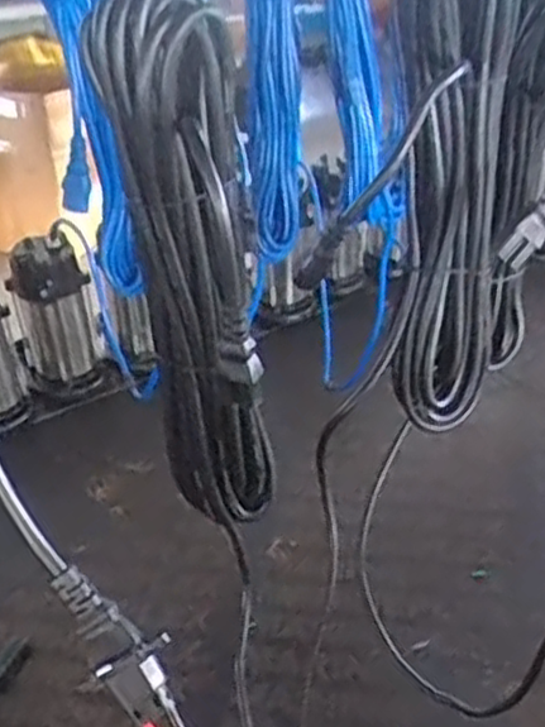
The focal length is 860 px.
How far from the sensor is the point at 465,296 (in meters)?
0.62

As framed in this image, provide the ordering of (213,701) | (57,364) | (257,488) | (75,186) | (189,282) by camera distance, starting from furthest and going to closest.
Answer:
(57,364) > (213,701) > (75,186) > (257,488) > (189,282)

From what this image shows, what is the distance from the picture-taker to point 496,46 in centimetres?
54.2

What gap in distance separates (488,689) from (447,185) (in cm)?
54.2

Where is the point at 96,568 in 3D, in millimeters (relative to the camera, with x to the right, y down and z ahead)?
(-210, 246, 1027)

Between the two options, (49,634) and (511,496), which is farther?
(511,496)

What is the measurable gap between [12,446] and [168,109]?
95.0 centimetres

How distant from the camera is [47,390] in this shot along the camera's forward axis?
4.322 ft

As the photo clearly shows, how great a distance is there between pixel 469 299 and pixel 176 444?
0.24 meters

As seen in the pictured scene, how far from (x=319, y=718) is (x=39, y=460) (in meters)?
0.66

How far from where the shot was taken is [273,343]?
1456mm

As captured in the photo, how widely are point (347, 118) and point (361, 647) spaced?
1.918 ft

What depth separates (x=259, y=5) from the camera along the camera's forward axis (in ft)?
2.91

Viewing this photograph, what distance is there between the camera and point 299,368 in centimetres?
144.1

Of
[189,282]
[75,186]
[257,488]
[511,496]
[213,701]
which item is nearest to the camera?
[189,282]

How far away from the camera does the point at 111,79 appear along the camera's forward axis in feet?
1.46

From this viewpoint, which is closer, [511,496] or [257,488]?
[257,488]

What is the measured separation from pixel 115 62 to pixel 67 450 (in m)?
0.98

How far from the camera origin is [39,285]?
123.2 cm

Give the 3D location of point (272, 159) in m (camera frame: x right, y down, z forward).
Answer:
(0.001, -0.217, 0.952)

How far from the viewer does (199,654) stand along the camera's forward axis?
0.97m

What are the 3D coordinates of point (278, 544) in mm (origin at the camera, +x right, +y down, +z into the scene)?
(8, 223, 1044)

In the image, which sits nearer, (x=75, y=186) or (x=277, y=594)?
(x=75, y=186)
